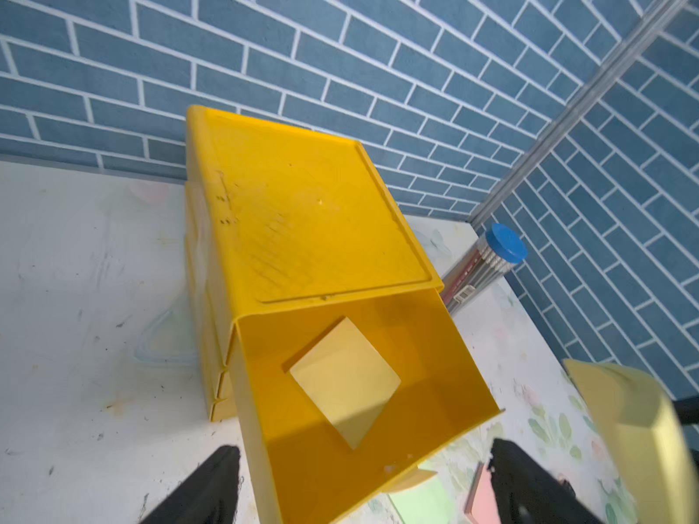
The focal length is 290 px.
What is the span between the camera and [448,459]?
1.335 feet

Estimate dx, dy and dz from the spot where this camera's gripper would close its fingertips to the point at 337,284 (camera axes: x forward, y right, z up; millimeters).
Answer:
(127, -14, 39)

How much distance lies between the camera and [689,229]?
1.711 ft

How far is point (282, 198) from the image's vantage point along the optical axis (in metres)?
0.25

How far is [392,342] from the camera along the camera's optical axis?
0.942 feet

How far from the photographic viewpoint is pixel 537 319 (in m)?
0.75

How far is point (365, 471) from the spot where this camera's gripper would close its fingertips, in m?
0.15

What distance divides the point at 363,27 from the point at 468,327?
1.722 feet

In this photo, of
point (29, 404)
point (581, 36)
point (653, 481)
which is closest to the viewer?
point (653, 481)

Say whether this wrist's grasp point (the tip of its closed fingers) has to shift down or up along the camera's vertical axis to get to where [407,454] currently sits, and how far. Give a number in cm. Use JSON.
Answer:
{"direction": "down", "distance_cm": 8.4}

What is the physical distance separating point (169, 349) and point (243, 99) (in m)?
0.36

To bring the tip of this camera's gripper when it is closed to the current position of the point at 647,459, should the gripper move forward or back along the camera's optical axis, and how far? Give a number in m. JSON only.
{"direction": "forward", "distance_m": 0.018}

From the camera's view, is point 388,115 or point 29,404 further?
point 388,115

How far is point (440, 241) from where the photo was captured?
0.74 metres

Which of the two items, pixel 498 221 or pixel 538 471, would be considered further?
pixel 498 221

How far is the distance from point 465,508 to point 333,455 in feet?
0.98

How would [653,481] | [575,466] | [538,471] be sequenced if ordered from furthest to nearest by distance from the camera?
[575,466]
[653,481]
[538,471]

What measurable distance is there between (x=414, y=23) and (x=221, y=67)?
0.30m

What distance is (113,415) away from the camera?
0.982 ft

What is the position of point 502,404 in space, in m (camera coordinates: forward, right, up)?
(0.508, 0.281, -0.245)

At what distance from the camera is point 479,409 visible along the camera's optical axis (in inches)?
9.13

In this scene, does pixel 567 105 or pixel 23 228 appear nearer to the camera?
pixel 23 228

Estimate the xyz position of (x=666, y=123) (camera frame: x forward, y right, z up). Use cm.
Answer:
(55.7, 62.1, 25.3)

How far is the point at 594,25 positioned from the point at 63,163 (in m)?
0.94

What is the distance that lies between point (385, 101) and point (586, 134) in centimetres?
50.0

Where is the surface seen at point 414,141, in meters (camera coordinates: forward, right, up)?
(0.636, 0.140, 0.239)

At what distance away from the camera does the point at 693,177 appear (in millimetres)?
521
